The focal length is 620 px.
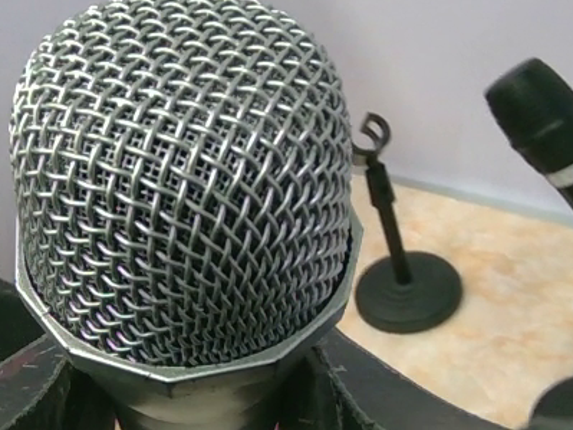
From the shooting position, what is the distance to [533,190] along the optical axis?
76.1 cm

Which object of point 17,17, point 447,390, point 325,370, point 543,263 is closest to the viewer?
point 325,370

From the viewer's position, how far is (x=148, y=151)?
0.242 feet

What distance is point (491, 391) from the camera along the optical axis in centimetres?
57.1

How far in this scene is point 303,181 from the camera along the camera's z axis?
8.3 centimetres

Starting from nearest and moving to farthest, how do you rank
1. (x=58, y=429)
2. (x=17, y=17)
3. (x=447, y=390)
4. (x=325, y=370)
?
(x=58, y=429) → (x=325, y=370) → (x=447, y=390) → (x=17, y=17)

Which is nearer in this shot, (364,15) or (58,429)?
(58,429)

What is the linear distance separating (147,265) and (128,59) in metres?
0.027

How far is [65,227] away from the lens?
7.8 cm

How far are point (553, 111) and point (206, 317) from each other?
1.095 feet

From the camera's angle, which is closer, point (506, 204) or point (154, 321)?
point (154, 321)

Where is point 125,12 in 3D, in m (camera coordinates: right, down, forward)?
(-0.022, -0.028, 0.083)

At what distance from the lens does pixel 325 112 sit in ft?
0.279

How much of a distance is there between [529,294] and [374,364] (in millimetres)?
598

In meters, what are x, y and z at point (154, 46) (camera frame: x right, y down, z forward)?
(-0.018, -0.022, 0.080)

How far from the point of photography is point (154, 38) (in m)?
0.081

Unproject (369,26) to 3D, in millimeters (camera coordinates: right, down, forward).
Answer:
(100, -231, 776)

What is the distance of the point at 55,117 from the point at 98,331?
1.16 inches

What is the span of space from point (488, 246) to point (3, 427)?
0.701 metres

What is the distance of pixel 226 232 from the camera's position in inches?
3.04

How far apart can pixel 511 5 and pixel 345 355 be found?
62.4 cm

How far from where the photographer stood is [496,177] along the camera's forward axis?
2.585ft
